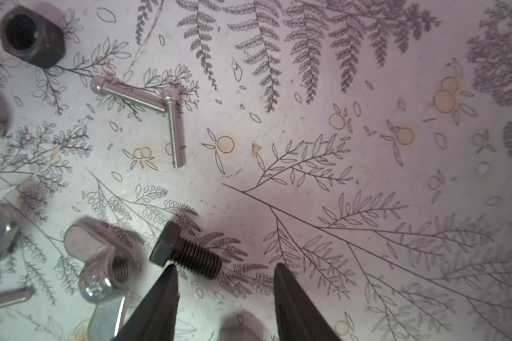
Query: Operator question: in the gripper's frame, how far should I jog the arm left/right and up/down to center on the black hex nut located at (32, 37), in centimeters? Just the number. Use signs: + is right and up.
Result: [-10, 9]
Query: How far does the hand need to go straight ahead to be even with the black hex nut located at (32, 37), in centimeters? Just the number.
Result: 5
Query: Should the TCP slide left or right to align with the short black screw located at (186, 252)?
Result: left
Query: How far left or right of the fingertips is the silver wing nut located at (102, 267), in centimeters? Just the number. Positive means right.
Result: -6
